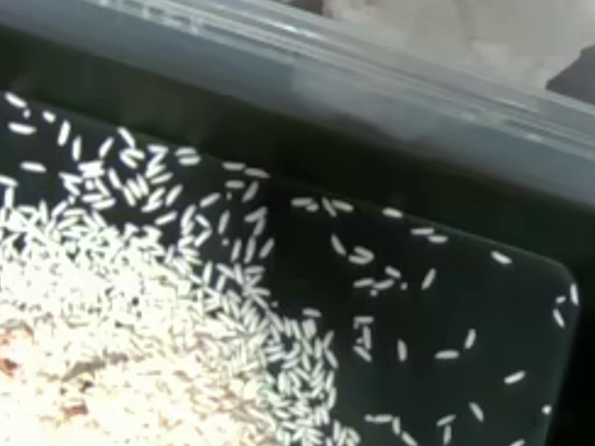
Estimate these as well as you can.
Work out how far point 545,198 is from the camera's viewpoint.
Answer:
22.5 centimeters
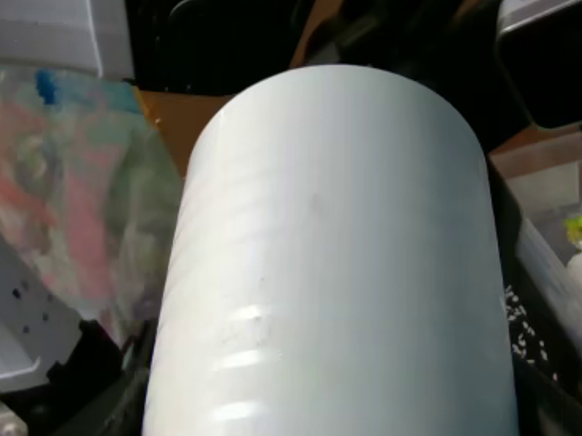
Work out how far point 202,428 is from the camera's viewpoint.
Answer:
6.8 centimeters
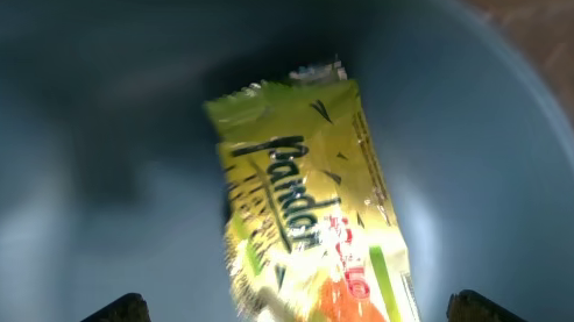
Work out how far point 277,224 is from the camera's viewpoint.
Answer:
12.3 centimeters
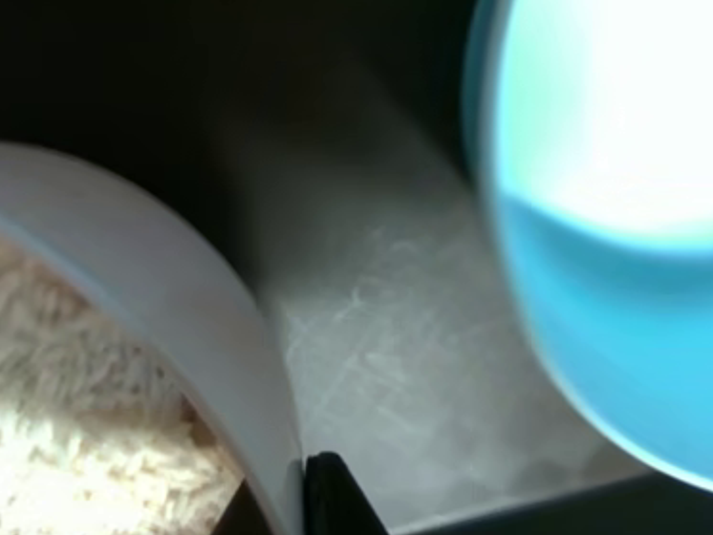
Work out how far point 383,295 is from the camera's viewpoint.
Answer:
13.0 centimeters
